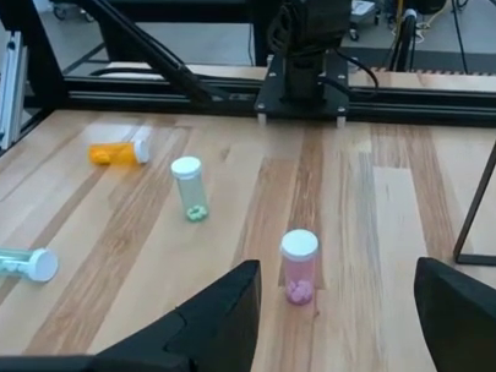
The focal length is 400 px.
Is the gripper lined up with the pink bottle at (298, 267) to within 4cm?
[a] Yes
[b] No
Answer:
[b]
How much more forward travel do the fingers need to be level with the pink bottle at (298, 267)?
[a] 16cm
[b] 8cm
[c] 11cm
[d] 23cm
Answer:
[a]
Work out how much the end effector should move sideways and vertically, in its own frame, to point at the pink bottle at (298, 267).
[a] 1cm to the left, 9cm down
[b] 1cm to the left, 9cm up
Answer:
[a]
